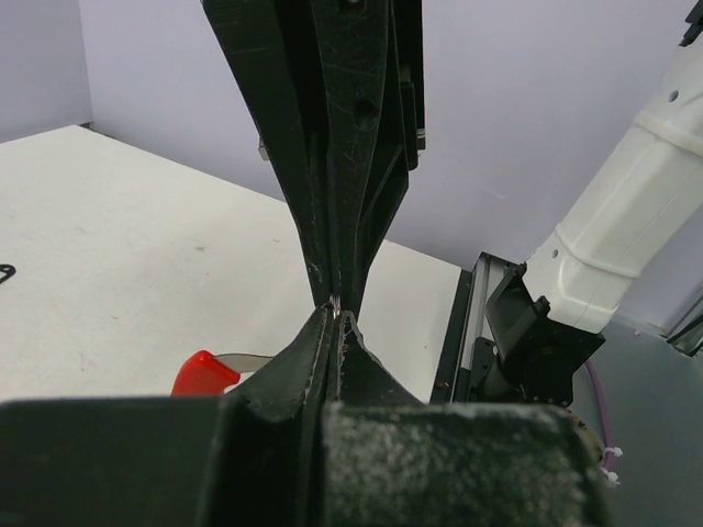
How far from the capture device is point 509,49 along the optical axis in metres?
0.53

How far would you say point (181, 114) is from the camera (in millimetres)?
721

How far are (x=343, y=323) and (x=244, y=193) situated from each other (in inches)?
23.16

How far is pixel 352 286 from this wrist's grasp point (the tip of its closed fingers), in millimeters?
16

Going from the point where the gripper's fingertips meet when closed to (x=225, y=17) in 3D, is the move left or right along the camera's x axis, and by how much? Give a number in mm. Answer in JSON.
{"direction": "left", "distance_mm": 32}

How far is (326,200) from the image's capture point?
15.5cm

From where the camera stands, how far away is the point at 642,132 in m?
0.27

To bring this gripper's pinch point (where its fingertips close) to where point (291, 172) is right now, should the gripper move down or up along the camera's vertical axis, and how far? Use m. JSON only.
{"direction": "up", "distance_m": 0.051}

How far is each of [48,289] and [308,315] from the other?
0.26 m

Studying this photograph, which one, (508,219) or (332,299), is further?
(508,219)

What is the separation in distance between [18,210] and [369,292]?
0.44 metres

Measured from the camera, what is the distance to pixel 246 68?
13.8 cm

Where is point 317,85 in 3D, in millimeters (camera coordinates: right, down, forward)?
(-11, -63, 147)

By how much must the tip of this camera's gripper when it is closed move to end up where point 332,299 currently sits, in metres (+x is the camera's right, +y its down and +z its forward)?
(-0.001, -0.006, 0.013)

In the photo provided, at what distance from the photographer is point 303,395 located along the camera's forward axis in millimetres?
78

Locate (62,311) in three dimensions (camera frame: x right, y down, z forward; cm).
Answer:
(-27.7, 4.1, 41.2)

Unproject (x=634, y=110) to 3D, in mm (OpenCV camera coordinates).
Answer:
(345, -192, 517)

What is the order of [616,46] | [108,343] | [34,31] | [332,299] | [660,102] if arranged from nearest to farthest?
[332,299] → [660,102] → [108,343] → [616,46] → [34,31]

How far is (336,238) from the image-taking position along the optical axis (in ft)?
0.50

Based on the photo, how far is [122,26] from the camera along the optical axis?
67.6 centimetres

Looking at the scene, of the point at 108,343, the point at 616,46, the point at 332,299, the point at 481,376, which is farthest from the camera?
the point at 616,46

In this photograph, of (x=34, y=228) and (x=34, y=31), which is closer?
(x=34, y=228)

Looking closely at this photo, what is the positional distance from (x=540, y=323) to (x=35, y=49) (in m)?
0.79

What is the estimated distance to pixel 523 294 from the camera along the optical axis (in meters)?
0.35

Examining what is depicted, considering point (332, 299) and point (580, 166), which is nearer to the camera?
point (332, 299)

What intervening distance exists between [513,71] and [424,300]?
0.31 metres

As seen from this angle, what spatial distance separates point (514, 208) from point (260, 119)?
1.807ft
